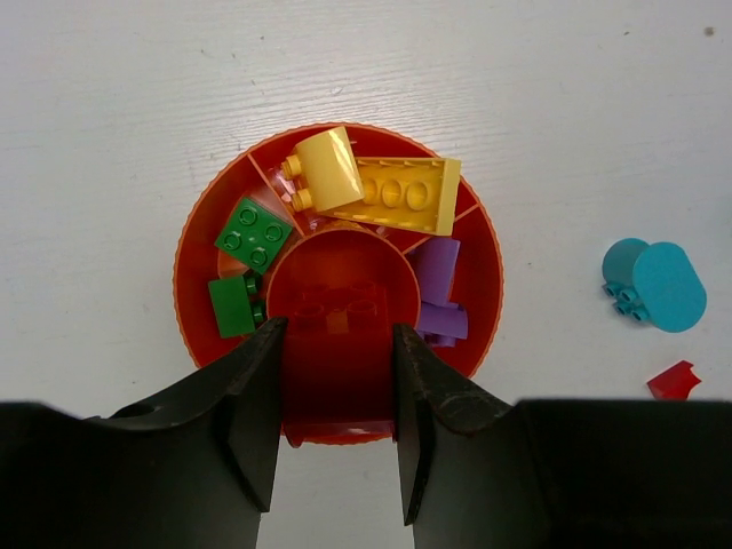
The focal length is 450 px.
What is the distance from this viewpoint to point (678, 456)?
32 millimetres

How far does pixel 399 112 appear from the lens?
0.283m

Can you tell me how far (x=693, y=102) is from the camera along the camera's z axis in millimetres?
295

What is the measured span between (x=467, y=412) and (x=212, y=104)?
26.1 cm

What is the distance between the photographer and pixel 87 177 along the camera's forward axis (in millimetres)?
276

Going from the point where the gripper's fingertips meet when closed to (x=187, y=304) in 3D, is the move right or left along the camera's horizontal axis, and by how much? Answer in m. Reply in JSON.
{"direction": "left", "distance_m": 0.073}

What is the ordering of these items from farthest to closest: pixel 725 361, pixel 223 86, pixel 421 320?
pixel 725 361
pixel 223 86
pixel 421 320

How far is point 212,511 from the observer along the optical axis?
0.072 m

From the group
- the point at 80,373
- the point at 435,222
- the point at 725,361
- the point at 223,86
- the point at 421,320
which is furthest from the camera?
the point at 725,361

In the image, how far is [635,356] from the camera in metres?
0.322

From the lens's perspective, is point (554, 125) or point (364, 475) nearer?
point (554, 125)

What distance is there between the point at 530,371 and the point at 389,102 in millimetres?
208

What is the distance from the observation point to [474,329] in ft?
0.724

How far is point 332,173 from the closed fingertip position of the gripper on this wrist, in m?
0.074

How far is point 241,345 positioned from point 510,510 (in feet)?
0.291

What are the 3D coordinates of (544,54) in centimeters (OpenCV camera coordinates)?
(11.9, -14.3, 28.3)

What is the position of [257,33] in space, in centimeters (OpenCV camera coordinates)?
(-6.0, -14.8, 26.9)

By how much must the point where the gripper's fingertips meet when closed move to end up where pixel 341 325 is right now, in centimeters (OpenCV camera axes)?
(0.0, -0.2, -1.1)

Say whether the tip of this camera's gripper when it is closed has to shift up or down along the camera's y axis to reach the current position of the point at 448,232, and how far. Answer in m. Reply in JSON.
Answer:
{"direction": "up", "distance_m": 0.036}

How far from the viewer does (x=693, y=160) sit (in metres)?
0.301

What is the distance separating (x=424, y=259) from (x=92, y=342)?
0.747 feet

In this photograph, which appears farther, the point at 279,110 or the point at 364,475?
the point at 364,475

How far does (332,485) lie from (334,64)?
285mm

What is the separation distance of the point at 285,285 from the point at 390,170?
0.240ft

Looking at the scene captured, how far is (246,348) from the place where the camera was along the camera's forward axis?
11.4 centimetres

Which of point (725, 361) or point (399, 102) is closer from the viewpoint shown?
point (399, 102)

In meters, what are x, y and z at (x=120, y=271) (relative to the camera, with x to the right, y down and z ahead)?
(-0.152, -0.005, 0.287)
